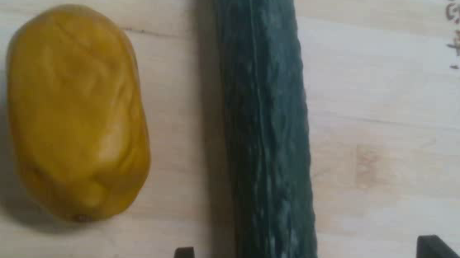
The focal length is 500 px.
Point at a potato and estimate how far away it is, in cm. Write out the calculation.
Location: (76, 114)
Opposite edges: (59, 6), (93, 221)
Size in pixels = √((93 − 59)² + (221 − 6)²) = 218 px
Real size ≈ 8.4 cm
Distance from the camera = focal length × real size / size in pixels = 500 × 8.4 / 218 = 19.3 cm
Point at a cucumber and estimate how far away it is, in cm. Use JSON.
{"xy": [265, 143], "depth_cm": 20.7}
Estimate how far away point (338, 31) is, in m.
0.275
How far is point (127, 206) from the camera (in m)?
0.197
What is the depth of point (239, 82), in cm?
22.1
